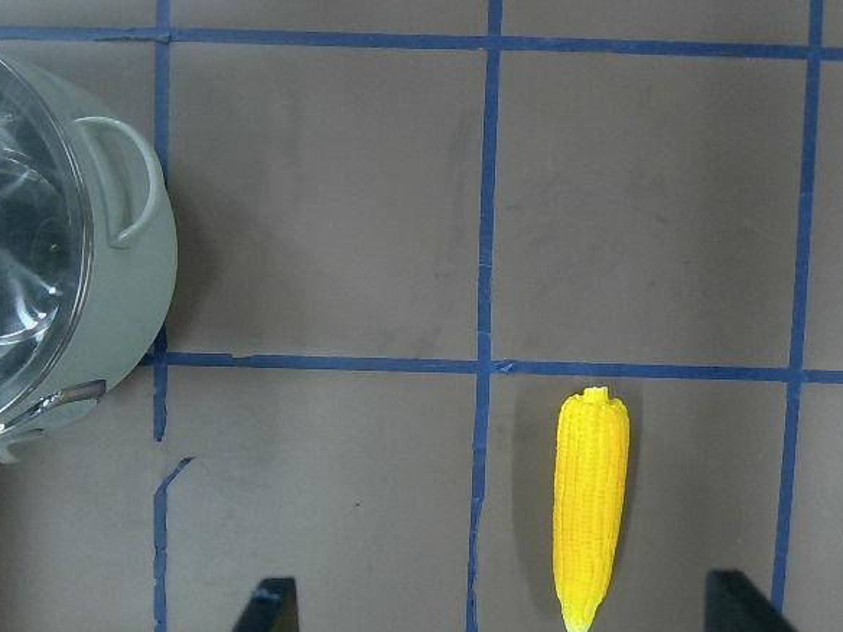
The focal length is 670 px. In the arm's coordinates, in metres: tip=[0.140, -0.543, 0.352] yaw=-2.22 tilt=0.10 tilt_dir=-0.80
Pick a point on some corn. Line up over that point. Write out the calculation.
Corn: pixel (593, 426)
Spot straight below the gripper: (462, 420)
Gap right in the picture: about 0.091 m
Gap up in the picture: about 0.000 m
Picture right, in the arm's axes = (cos(yaw), sin(yaw)) = (cos(-2.22), sin(-2.22)) = (-0.605, -0.797)
Picture up, in the arm's axes = (-sin(yaw), cos(yaw)) = (0.797, -0.605)
Move = gap right * picture right + gap up * picture up = 0.091 * (-0.605, -0.797) + 0.000 * (0.797, -0.605) = (-0.055, -0.073) m
Target = tip + move = (0.140, -0.543) + (-0.055, -0.073) = (0.085, -0.616) m
Length of the move = sqrt((-0.055)^2 + (-0.073)^2) = 0.091 m
Lined up to begin with (within 0.02 m)? 0.091 >= 0.02, so no
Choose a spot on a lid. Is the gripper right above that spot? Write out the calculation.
Lid: pixel (35, 209)
Spot straight below the gripper: (462, 420)
Gap right in the picture: about -0.284 m
Gap up in the picture: about 0.156 m
Picture right, in the arm's axes = (cos(yaw), sin(yaw)) = (cos(-2.22), sin(-2.22)) = (-0.605, -0.797)
Picture up, in the arm's axes = (-sin(yaw), cos(yaw)) = (0.797, -0.605)
Move = gap right * picture right + gap up * picture up = -0.284 * (-0.605, -0.797) + 0.156 * (0.797, -0.605) = (0.296, 0.132) m
Target = tip + move = (0.140, -0.543) + (0.296, 0.132) = (0.436, -0.411) m
Length of the move = sqrt(0.296^2 + 0.132^2) = 0.324 m
Lined up (within 0.02 m)? 0.324 >= 0.02, so no
